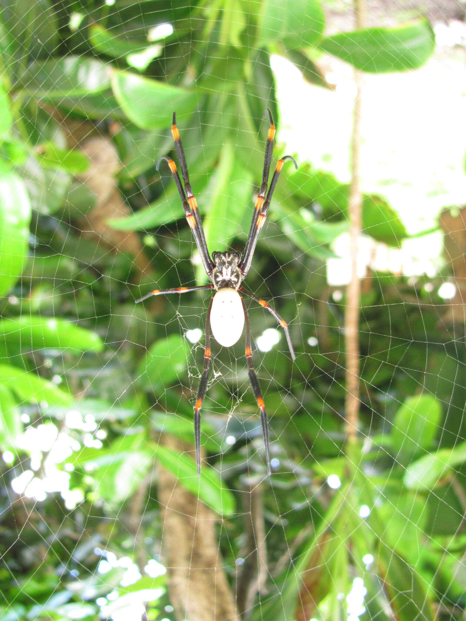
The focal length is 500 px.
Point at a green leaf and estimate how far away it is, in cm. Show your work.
Location: (384, 46)
Opposite edges: (318, 46), (433, 44)
Size in pixels = sqrt((433 - 318)^2 + (46 - 44)^2) = 115 px
Real size ≈ 9.5 cm
Distance = focal length * real size / size in pixels = 500 * 9.5 / 115 = 41.3 cm
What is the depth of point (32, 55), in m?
0.448
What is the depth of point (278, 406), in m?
0.522
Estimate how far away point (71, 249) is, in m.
0.506
